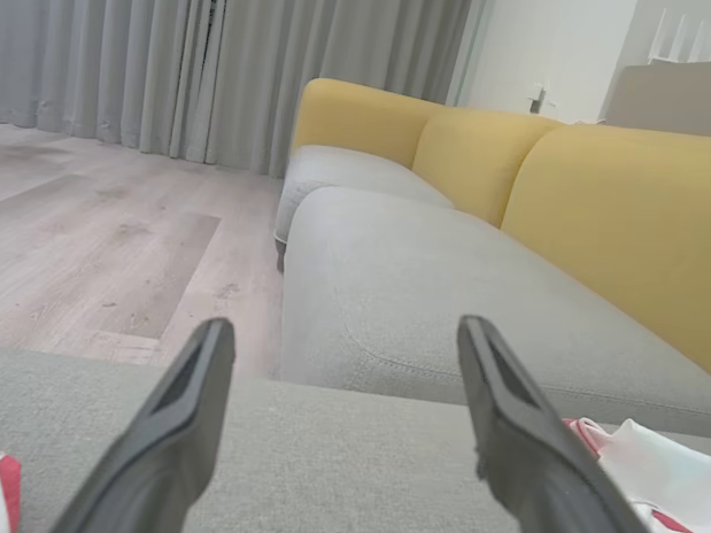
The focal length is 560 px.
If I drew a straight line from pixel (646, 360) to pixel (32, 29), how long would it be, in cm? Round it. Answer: My estimate is 364 cm.
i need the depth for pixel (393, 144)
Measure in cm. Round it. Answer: Maybe 276 cm.
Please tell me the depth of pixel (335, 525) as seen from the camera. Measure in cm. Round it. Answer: Pixel (335, 525) sits about 28 cm away.
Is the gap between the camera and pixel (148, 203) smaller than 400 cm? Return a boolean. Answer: true
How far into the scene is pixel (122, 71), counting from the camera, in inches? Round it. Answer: 131 in from the camera.
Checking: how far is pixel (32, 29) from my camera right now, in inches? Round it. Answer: Depth: 126 in.
